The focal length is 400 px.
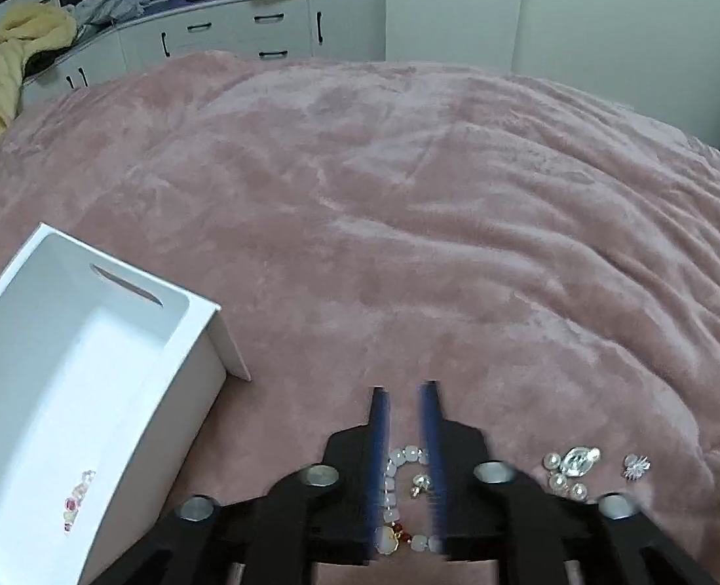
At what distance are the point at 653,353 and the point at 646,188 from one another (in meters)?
0.232

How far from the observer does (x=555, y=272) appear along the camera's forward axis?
0.319m

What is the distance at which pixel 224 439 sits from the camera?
9.97 inches

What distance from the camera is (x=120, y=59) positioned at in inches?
59.34

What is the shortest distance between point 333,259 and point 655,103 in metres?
1.318

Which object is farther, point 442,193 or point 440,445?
point 442,193

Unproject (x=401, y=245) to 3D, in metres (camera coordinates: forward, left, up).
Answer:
(0.350, -0.036, 0.041)

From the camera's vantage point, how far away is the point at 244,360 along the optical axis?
0.953 ft

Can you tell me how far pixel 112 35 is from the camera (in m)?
1.399

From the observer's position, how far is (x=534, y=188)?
1.241ft

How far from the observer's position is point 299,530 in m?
0.065

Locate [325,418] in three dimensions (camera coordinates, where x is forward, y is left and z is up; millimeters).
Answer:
(260, 24, -84)

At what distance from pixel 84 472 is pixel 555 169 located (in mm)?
528

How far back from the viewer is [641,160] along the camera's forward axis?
1.304 feet

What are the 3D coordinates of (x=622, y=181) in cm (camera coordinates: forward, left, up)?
(38.5, -30.4, 13.3)

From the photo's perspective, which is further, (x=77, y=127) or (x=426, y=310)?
(x=77, y=127)

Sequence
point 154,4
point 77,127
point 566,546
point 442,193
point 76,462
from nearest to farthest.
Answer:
point 566,546 < point 76,462 < point 442,193 < point 77,127 < point 154,4

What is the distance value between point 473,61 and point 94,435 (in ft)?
3.969

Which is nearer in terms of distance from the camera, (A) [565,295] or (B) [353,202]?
(A) [565,295]

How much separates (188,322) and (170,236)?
0.206 metres

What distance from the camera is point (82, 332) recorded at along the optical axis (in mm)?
294

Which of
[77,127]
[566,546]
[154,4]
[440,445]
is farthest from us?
[154,4]

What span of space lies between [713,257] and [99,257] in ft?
1.799
